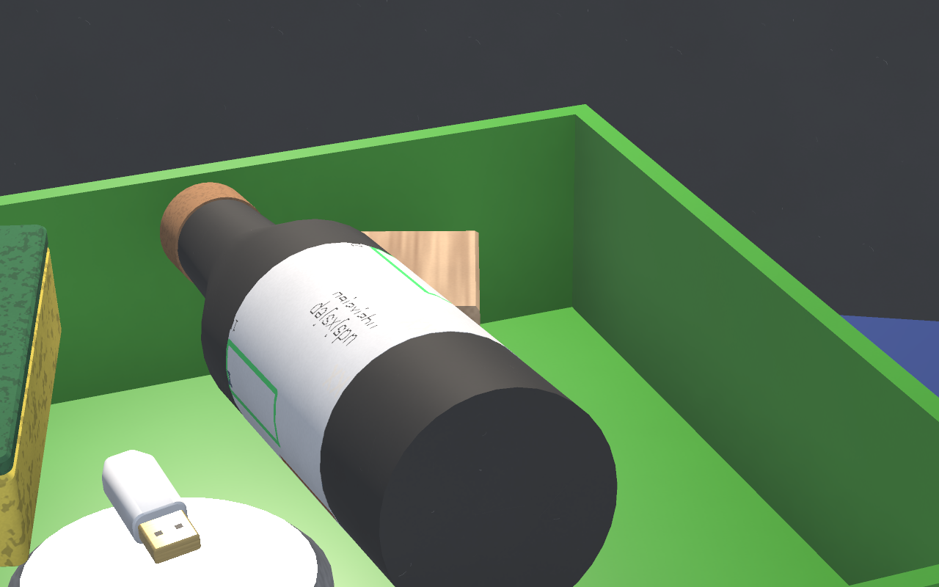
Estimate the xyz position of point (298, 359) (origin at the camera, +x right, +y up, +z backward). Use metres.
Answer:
(-0.043, -0.017, -0.618)

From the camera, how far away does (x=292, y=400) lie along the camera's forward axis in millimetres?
614

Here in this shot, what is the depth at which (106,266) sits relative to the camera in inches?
30.90

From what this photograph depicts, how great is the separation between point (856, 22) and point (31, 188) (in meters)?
0.389

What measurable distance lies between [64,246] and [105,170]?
37.6cm

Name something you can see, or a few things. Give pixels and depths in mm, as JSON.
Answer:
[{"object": "plug", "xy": [149, 505], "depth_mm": 653}]

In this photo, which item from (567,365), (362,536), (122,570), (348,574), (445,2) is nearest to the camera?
(362,536)

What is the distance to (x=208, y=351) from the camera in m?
0.677

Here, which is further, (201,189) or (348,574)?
(201,189)

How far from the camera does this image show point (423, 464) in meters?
0.560

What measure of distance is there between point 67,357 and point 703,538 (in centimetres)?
21.5

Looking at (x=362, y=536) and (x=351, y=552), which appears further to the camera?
(x=351, y=552)

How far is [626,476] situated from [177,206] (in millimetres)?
160

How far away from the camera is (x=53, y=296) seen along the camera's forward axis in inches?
28.09

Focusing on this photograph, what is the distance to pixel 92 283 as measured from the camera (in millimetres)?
786

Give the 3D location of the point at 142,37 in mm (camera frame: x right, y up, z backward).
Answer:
(-147, 115, -1116)

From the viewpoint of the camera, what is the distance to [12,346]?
0.662 m

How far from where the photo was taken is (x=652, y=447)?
2.532ft
